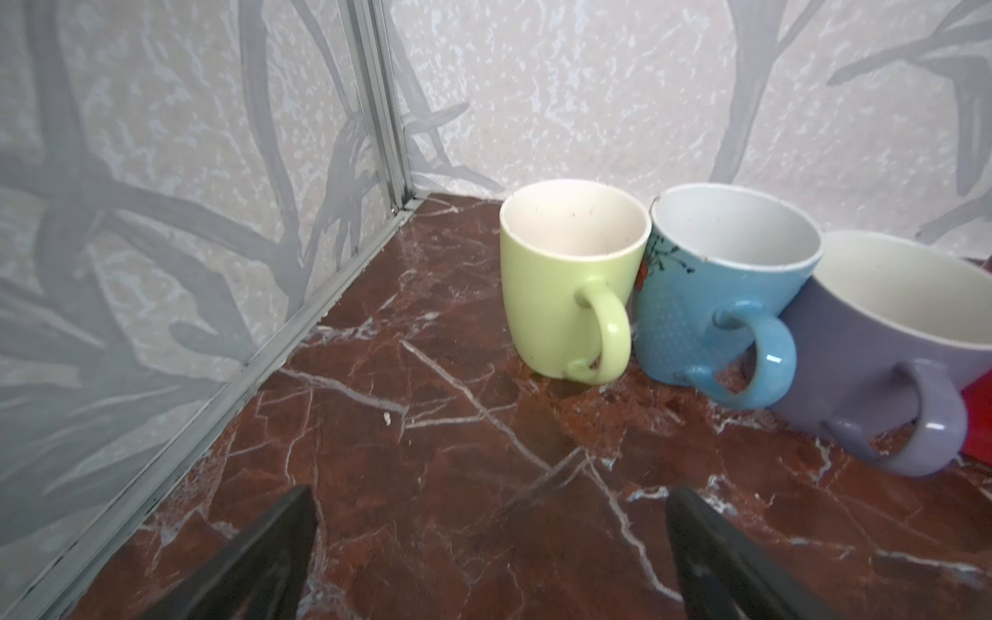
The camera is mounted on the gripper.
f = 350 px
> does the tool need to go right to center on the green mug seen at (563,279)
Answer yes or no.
yes
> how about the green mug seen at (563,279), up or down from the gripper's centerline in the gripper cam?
up
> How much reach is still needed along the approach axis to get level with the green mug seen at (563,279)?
0.096 m
